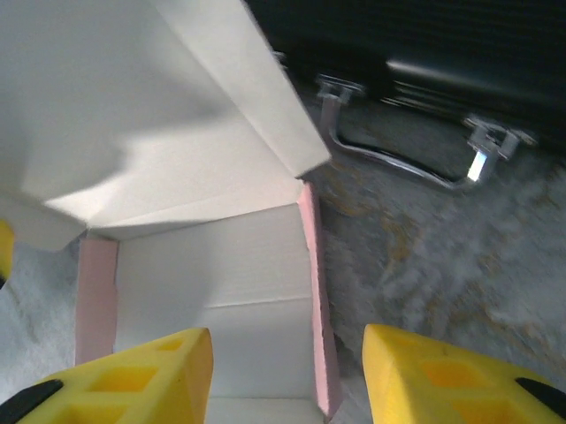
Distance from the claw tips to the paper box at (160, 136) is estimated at 0.13 meters.
